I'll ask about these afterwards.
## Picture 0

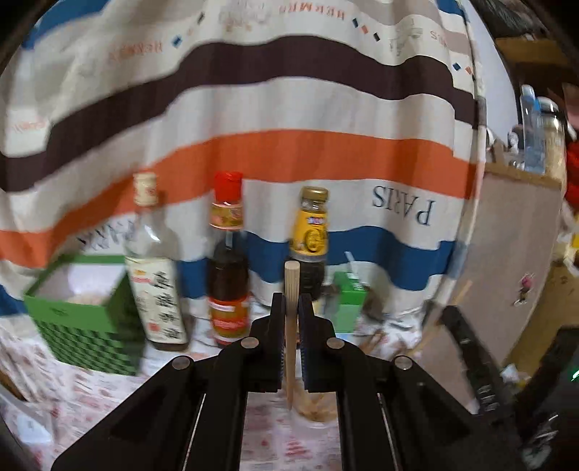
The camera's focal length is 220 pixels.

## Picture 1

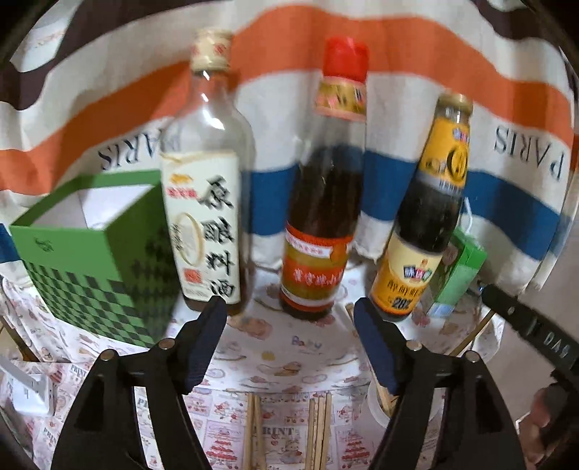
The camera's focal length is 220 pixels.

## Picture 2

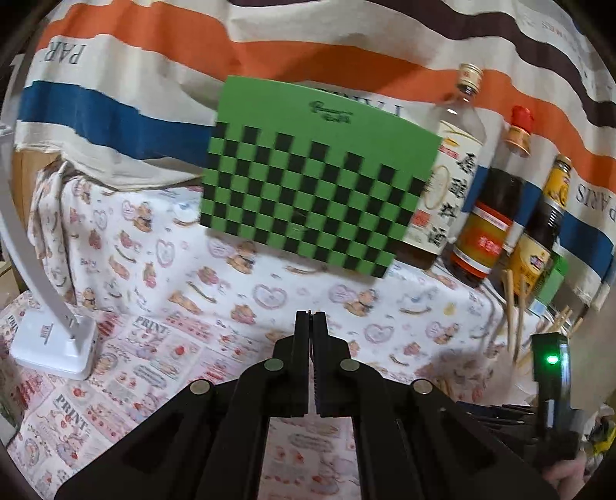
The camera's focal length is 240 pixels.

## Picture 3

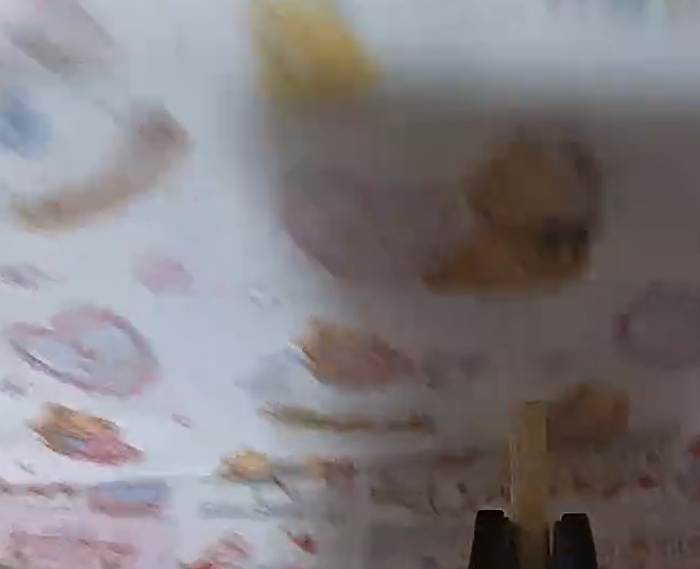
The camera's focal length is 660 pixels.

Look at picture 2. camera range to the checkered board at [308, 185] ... 0.172 meters
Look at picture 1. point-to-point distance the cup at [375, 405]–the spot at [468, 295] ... 0.227 meters
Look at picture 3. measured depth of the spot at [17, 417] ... 0.164 meters
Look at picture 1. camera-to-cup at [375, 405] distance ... 0.179 meters
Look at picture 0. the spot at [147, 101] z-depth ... 0.211 meters
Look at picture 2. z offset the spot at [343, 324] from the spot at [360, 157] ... 0.100 meters
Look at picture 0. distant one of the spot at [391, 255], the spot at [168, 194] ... The spot at [391, 255]
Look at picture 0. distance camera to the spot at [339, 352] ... 0.074 meters
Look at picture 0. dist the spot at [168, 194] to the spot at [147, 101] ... 0.139 meters
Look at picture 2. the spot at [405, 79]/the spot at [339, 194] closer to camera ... The spot at [339, 194]
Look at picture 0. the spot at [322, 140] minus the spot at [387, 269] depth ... -0.071 meters
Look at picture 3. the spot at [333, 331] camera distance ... 0.133 meters
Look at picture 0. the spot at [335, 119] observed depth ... 0.241 meters
